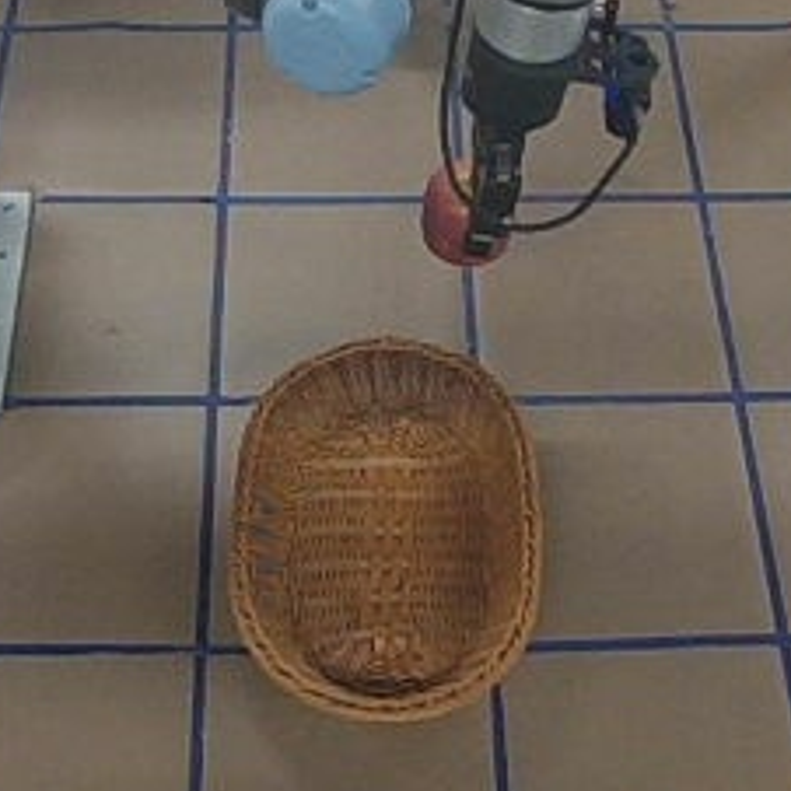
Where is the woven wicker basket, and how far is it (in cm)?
(390, 495), 110.9 cm
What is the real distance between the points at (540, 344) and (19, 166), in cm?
55.8
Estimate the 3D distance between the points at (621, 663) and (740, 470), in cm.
21.7
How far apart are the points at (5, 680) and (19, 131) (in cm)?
60.5
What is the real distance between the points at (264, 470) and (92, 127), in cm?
48.4
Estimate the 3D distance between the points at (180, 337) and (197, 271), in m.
0.08
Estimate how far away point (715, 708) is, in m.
1.03
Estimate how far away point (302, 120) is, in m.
0.71
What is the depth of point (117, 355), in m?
1.21
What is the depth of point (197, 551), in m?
1.11
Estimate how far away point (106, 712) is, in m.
1.03
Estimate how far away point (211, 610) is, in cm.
107.9
